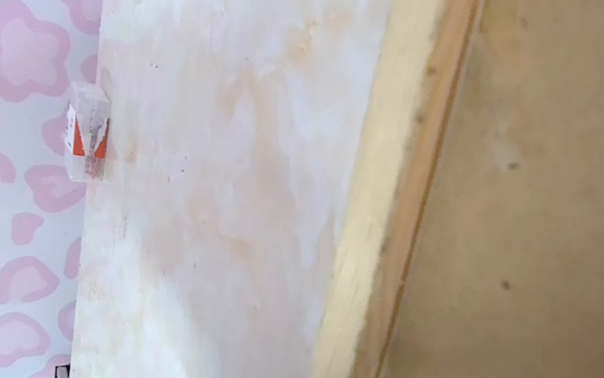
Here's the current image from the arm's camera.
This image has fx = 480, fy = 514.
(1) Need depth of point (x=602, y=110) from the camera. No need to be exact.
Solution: Depth: 7 centimetres.
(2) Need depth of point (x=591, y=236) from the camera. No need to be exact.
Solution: Depth: 7 centimetres.
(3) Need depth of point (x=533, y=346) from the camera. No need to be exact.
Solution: Depth: 7 centimetres.
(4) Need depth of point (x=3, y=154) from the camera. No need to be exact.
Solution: Depth: 53 centimetres.
